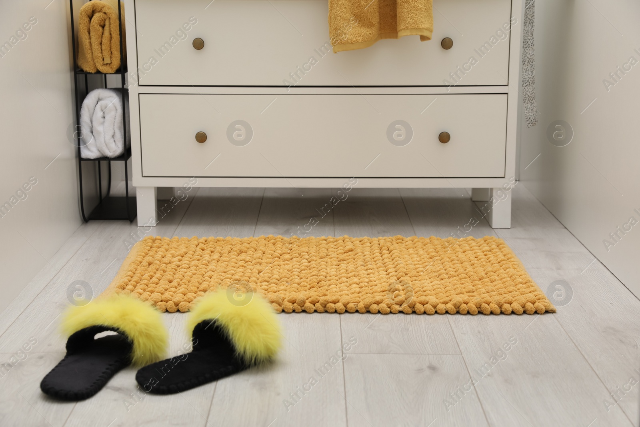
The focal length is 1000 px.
### Measured from the camera, is the orange bath mat farther than the yellow fur slipper trim at (125, 323)? Return a boolean.
true

### Say the depth of the black slipper sole at (193, 363). I need it in feet.
4.8 feet

### Estimate the distance between the camera and the drawer at (323, 134). I need it in feet.
6.9 feet

### the depth at the rolled white towel at (102, 125) in feet?
7.0 feet

### Who's farther from the camera here, pixel (11, 70) or the fluffy slipper at (217, 343)?
pixel (11, 70)

### please estimate depth for pixel (349, 1)
I need it in feet.
6.4 feet

### Pixel (481, 151) is how far from the camera in feet?
6.9 feet

